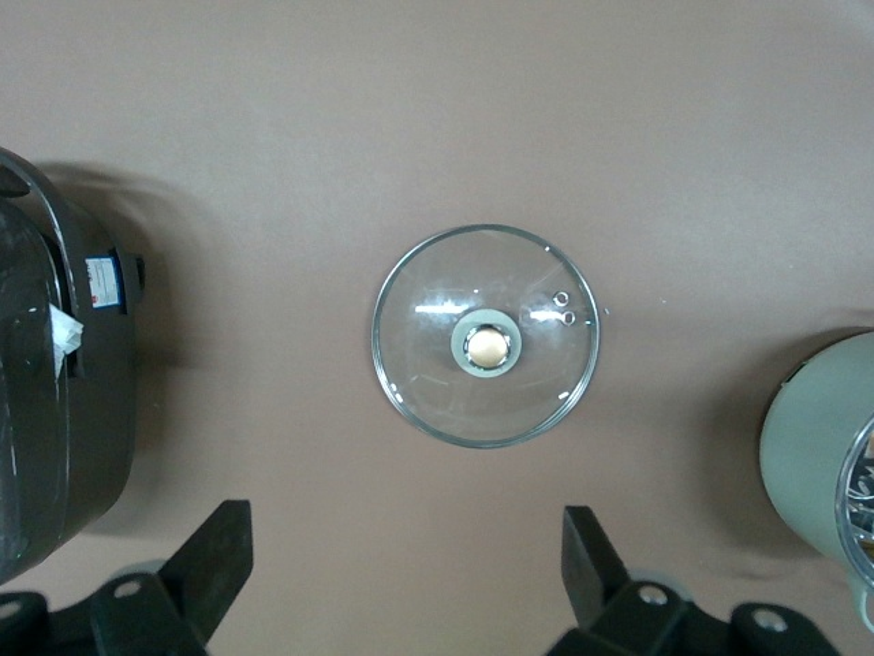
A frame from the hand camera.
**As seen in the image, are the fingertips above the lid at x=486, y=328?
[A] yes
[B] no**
B

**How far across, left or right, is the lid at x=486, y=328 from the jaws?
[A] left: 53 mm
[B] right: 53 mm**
B

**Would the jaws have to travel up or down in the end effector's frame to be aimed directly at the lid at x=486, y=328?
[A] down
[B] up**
B

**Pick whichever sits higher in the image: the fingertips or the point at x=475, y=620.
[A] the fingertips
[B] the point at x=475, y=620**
A

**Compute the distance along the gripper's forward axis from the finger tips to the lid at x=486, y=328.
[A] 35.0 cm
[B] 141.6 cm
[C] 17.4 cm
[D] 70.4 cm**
A

